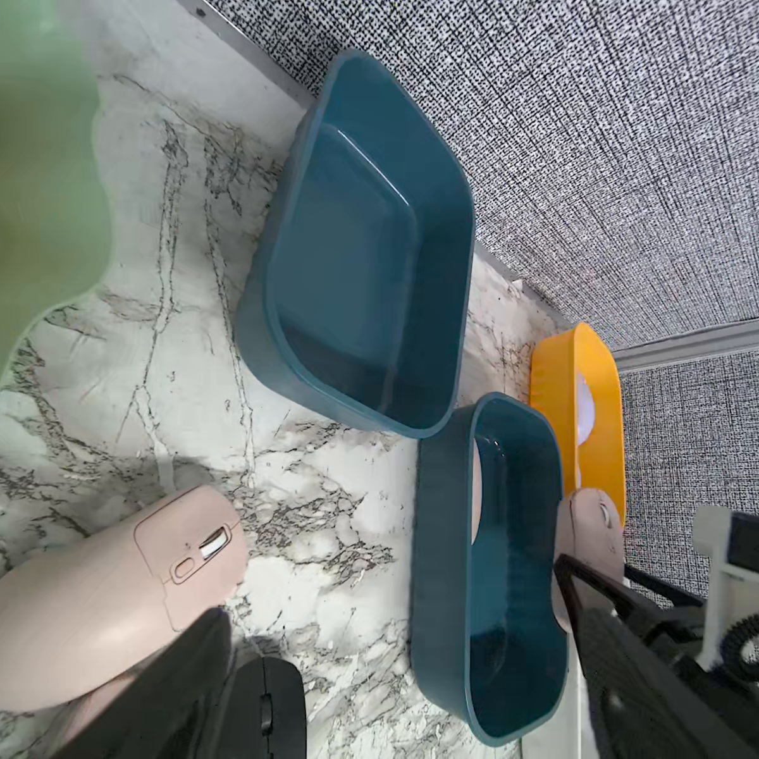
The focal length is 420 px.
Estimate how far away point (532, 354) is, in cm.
55.0
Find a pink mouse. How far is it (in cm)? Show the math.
Location: (100, 602)
Endpoints: (78, 543), (133, 665)
Size in pixels = √((133 − 78)² + (665 − 543)²) = 134 px
Physical size ≈ 5.3 cm
Distance = focal length × physical size ÷ size in pixels = 420 × 5.3 ÷ 134 = 16.6 cm
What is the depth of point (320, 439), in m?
0.299
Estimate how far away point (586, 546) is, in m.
0.316
